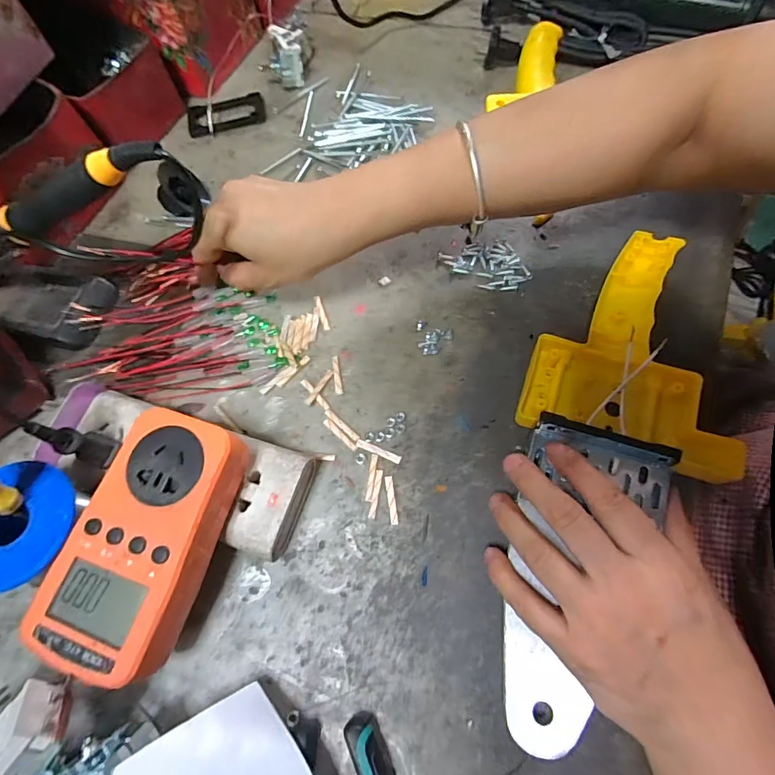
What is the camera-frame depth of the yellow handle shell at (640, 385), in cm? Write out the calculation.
Edges: (680, 238), (680, 474)
True size across the view: about 15.6 cm
Apparent size = 474 - 238 = 236 px
Focal length: about 460 px
Depth = focal length * true size / apparent size = 460 * 15.6 / 236 = 30.4 cm
